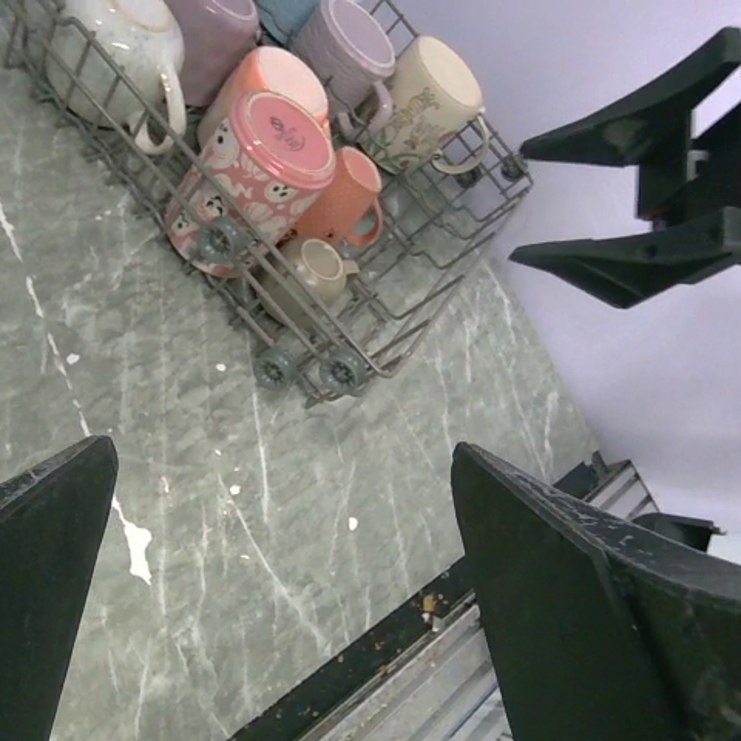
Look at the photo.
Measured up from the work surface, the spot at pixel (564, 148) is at 24 centimetres.
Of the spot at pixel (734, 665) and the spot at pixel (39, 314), the spot at pixel (39, 314) is lower.
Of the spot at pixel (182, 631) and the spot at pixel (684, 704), the spot at pixel (684, 704) is higher.
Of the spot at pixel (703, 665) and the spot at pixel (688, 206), the spot at pixel (703, 665) is higher.
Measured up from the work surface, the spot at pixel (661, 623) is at 33 centimetres.
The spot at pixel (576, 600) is 31 centimetres above the work surface.
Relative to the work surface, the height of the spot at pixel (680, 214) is 28 centimetres.
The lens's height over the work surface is 37 centimetres.
